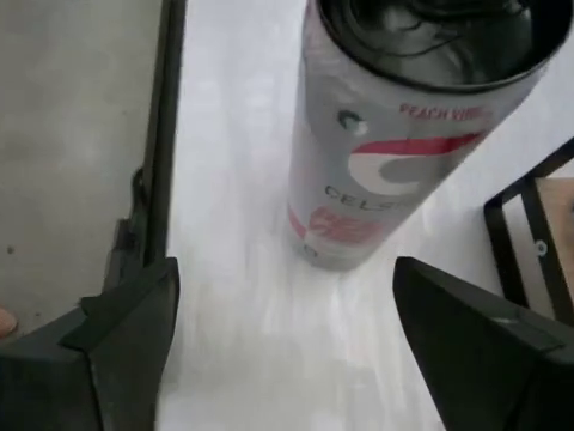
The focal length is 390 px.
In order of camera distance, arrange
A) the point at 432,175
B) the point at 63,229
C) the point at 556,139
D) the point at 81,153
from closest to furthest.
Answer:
the point at 432,175
the point at 556,139
the point at 63,229
the point at 81,153

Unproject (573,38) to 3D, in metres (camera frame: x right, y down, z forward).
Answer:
(0.202, -0.125, 0.292)

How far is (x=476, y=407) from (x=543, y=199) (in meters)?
0.151

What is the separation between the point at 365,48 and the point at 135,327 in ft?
0.246

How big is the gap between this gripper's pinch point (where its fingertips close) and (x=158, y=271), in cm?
3.7

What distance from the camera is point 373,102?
91 mm

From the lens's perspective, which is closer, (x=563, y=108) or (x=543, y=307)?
(x=543, y=307)

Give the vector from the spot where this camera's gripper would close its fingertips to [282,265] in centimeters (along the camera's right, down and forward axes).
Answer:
(-0.3, 1.0, 11.6)

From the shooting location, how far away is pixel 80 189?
3.430ft

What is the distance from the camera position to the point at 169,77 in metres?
0.272

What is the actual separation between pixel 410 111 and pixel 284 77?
201mm

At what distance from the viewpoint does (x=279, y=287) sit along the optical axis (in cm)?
22.1

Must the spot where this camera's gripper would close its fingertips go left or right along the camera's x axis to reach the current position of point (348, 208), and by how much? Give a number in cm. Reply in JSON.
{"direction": "right", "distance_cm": 2.1}

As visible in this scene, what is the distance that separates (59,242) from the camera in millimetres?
987

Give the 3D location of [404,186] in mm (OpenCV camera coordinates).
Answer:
(35, -9, 119)

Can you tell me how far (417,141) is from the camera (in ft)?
0.321

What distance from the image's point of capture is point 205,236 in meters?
0.230

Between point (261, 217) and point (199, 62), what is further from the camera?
point (199, 62)

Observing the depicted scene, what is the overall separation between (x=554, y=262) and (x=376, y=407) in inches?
4.25

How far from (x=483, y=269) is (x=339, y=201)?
5.33 inches

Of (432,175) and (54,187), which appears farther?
(54,187)

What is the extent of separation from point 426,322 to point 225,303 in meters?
0.141

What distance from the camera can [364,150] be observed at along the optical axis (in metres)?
0.107

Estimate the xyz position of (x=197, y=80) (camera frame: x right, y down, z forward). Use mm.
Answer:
(-64, -96, 270)

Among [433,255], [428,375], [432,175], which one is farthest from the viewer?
[433,255]

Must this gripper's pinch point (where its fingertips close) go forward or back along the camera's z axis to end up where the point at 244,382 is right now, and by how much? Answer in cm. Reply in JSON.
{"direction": "forward", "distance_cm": 9.2}

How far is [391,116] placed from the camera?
9.2 cm
